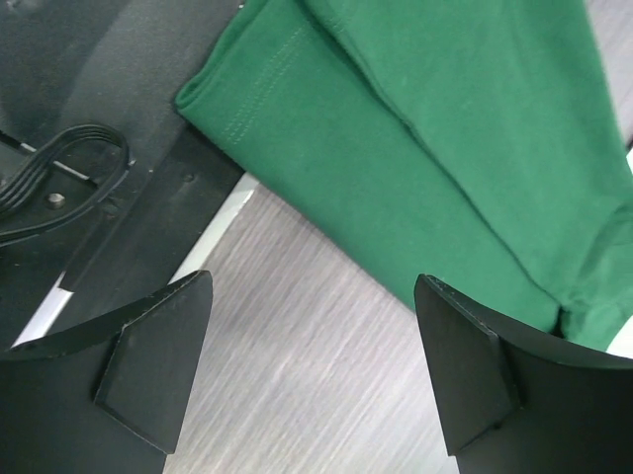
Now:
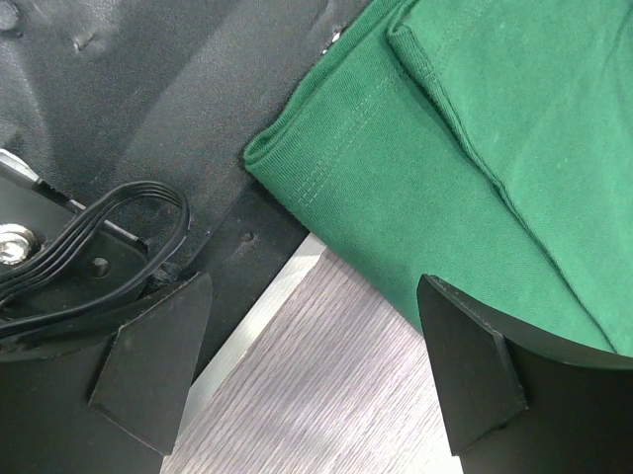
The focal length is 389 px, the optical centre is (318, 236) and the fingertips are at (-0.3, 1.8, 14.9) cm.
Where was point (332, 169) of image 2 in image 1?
[256, 111]
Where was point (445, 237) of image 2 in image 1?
[365, 171]
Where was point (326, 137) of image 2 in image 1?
[248, 83]
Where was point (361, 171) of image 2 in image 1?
[282, 113]
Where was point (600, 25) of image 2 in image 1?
out of view
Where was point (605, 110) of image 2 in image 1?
[504, 56]
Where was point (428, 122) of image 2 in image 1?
[342, 69]
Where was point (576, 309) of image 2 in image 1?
[488, 234]
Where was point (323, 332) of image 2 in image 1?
[262, 257]
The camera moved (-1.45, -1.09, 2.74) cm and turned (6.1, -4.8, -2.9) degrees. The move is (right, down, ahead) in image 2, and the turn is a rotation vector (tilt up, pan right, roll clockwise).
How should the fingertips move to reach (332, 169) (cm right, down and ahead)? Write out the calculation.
Same point in image 1: (256, 111)
Lens distortion: small
Without the rotation = (256, 111) rotated by (-6.1, 4.8, 2.9) degrees = (295, 154)
Parallax in x = 295 - 332 = -37 px
Pixels from centre = 295 - 318 = -23 px
Depth = (focal length · move right - pixels from centre · move ahead) / parallax = (389 · (-1.45) - (-23) · 2.74) / (-37) = (-564.05 - (-63.02)) / (-37) = -501.03 / (-37) = 13.5 cm
Right of the camera = (x - centre x) · depth / focal length = (332 - 318) · 13.5 / 389 = 0.5 cm
Down from the camera = (y - centre y) · depth / focal length = (169 - 236) · 13.5 / 389 = -2.3 cm
From the fingertips = (right, down, depth) - fingertips = (0.5, -2.3, 13.5) - (-0.3, 1.8, 14.9) = (0.8, -4.1, -1.4) cm
Between the fingers? no
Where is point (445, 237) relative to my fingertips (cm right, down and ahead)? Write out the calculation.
Same point in image 1: (365, 171)
Lens distortion: small
Without the rotation = (365, 171) rotated by (-6.1, 4.8, 2.9) degrees = (400, 216)
Parallax in x = 400 - 445 = -45 px
Pixels from centre = 400 - 318 = 82 px
Depth = (focal length · move right - pixels from centre · move ahead) / parallax = (389 · (-1.45) - 82 · 2.74) / (-45) = (-564.05 - 224.68) / (-45) = -788.73 / (-45) = 17.5 cm
Right of the camera = (x - centre x) · depth / focal length = (445 - 318) · 17.5 / 389 = 5.7 cm
Down from the camera = (y - centre y) · depth / focal length = (237 - 236) · 17.5 / 389 = 0.0 cm
From the fingertips = (right, down, depth) - fingertips = (5.7, 0.0, 17.5) - (-0.3, 1.8, 14.9) = (6.0, -1.8, 2.6) cm
Between the fingers? no
